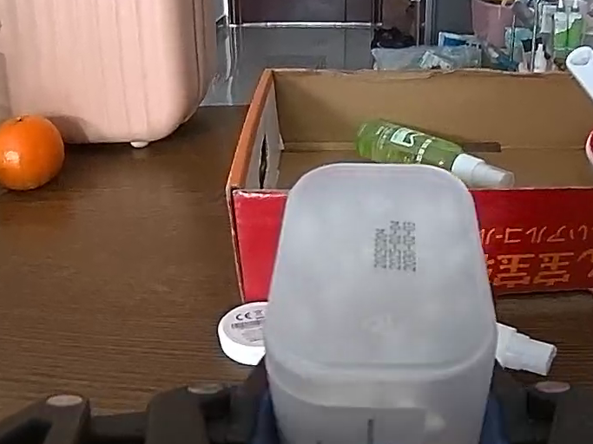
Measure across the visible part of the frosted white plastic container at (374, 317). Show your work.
True span ≈ 3.8 cm
Edges: (266, 351), (495, 351)
Span in pixels = 495 − 266 = 229 px
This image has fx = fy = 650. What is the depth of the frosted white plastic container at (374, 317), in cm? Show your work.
Distance from the camera = focal length × true span / span in pixels = 650 × 3.8 / 229 = 10.8 cm
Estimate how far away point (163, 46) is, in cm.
48.9
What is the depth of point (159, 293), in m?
0.347
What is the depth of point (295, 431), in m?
0.106
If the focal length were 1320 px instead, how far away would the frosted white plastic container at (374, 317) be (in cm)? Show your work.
Distance from the camera = focal length × true span / span in pixels = 1320 × 3.8 / 229 = 21.9 cm
